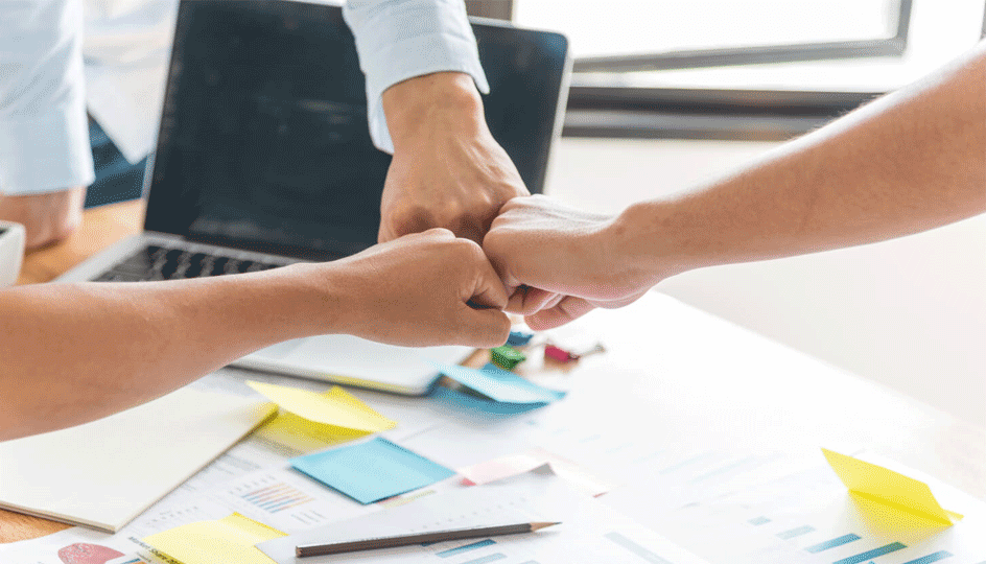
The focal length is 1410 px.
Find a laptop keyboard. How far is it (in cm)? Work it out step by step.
Pixel: (178, 265)
Edge pixels: (94, 280), (282, 265)
Size in pixels = √((282 − 94)² + (280 − 265)²) = 189 px
True size ≈ 15.5 cm
Distance from the camera = focal length × true size / size in pixels = 1410 × 15.5 / 189 = 115.6 cm
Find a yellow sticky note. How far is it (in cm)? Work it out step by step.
Pixel: (326, 407)
Edge pixels: (247, 383), (396, 425)
Size in pixels = √((396 − 247)² + (425 − 383)²) = 155 px
True size ≈ 10.3 cm
Distance from the camera = focal length × true size / size in pixels = 1410 × 10.3 / 155 = 93.7 cm
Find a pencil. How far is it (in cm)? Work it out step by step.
Pixel: (418, 538)
Edge pixels: (295, 553), (558, 523)
Size in pixels = √((558 − 295)² + (553 − 523)²) = 265 px
True size ≈ 14.8 cm
Distance from the camera = focal length × true size / size in pixels = 1410 × 14.8 / 265 = 78.7 cm
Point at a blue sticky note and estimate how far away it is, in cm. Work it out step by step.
Pixel: (371, 469)
Edge pixels: (291, 465), (454, 473)
Size in pixels = √((454 − 291)² + (473 − 465)²) = 163 px
True size ≈ 10.1 cm
Distance from the camera = focal length × true size / size in pixels = 1410 × 10.1 / 163 = 87.4 cm
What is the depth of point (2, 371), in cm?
75.0
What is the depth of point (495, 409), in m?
0.964
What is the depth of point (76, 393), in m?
0.773
